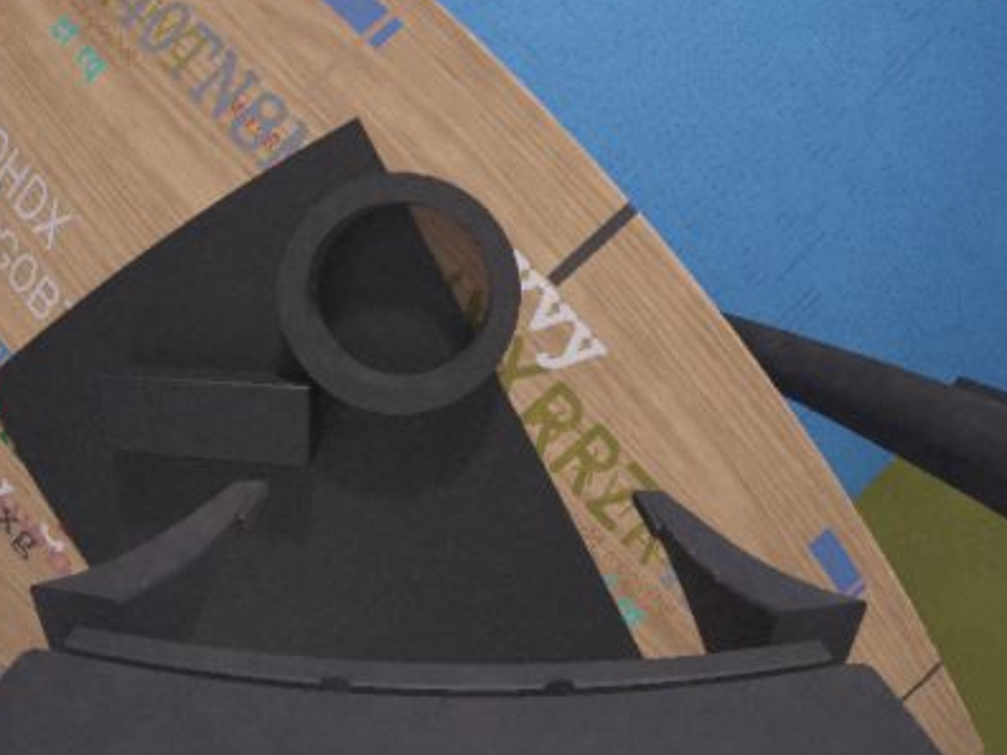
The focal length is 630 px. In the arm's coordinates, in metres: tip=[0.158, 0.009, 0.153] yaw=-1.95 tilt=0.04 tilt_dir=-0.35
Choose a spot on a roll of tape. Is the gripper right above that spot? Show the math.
Roll of tape: pixel (334, 357)
Where the gripper would land: (452, 400)
Gap right in the image ≈ -0.050 m
Gap up in the image ≈ 0.022 m
Image right, in the arm's axes = (cos(yaw), sin(yaw)) = (cos(-1.95), sin(-1.95)) = (-0.370, -0.929)
Image up, in the arm's axes = (-sin(yaw), cos(yaw)) = (0.929, -0.370)
Move = gap right × image right + gap up × image up = -0.050 × (-0.370, -0.929) + 0.022 × (0.929, -0.370) = (0.039, 0.038) m
Target = tip + move = (0.158, 0.009) + (0.039, 0.038) = (0.197, 0.047) m
Length of the move = √(0.039² + 0.038²) = 0.054 m
Lined up (within 0.02 m)? 0.054 ≥ 0.02, so no
